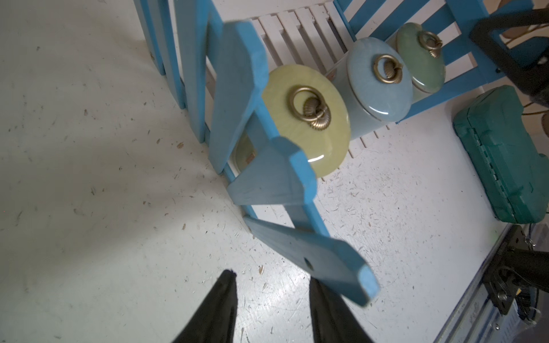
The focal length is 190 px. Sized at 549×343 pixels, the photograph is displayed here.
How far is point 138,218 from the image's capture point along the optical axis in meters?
0.173

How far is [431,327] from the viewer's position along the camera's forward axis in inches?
11.29

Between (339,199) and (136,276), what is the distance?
23.5 cm

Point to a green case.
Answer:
[499, 154]

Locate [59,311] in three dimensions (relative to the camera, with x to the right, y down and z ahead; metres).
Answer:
(-0.163, 0.100, 0.145)

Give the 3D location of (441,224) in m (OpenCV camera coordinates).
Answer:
(0.295, 0.089, 0.337)

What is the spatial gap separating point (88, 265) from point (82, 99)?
0.443 feet

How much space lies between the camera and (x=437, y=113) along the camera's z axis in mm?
394

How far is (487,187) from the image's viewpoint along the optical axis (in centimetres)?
40.3

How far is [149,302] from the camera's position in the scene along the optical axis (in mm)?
166

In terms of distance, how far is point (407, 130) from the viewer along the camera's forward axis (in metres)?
0.346

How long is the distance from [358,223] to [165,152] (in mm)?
254

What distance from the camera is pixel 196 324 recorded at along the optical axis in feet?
0.205

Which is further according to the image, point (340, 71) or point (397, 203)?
point (397, 203)

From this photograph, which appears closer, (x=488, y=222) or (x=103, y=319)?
(x=103, y=319)

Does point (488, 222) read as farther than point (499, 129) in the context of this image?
Yes

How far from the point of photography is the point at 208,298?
73mm

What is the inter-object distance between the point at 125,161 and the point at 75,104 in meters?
0.062
